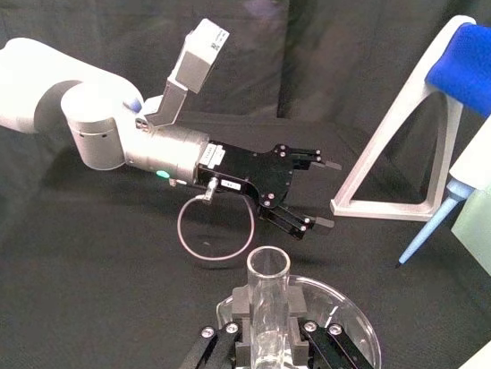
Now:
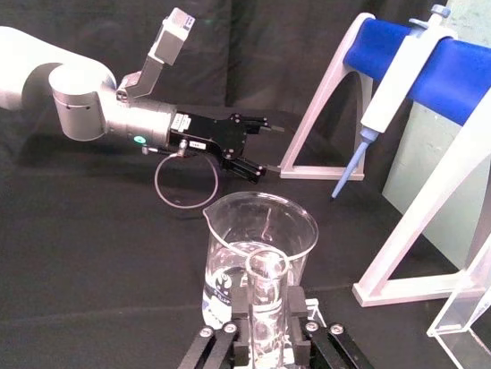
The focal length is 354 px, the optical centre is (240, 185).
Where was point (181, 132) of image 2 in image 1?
[211, 168]
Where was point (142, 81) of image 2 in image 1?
[163, 109]
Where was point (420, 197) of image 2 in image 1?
out of view
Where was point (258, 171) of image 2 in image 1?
[304, 225]
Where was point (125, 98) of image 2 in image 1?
[146, 127]
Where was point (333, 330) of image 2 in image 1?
on the gripper
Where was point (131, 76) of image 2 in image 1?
[154, 100]
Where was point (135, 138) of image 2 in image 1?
[158, 172]
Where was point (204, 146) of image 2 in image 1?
[239, 187]
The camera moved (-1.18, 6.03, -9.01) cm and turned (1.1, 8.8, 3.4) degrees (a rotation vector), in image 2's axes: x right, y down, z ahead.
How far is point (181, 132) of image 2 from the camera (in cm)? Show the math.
Match in image 1: (211, 168)
Lens distortion: small
With the camera's turn undone = (211, 168) rotated by (-1.1, -8.8, -3.4) degrees = (154, 178)
Parallax in y = 178 − 132 = 46 px
Pixels from centre = 178 − 185 = -7 px
Depth = (focal length × move down − pixels from centre × move ahead) ÷ parallax = (354 × 6.03 − (-7) × (-9.01)) ÷ 46 = (2134.62 − 63.07) ÷ 46 = 2071.55 ÷ 46 = 45.0 cm
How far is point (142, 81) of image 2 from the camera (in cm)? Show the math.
Match in image 1: (163, 109)
Lens distortion: small
With the camera's turn undone = (163, 109) rotated by (-1.1, -8.8, -3.4) degrees = (100, 119)
Parallax in x = 100 − 142 = -42 px
Pixels from centre = 100 − 240 = -140 px
Depth = (focal length × move right − pixels from centre × move ahead) ÷ parallax = (354 × (-1.18) − (-140) × (-9.01)) ÷ (-42) = (-417.72 − 1261.4) ÷ (-42) = -1679.12 ÷ (-42) = 40.0 cm
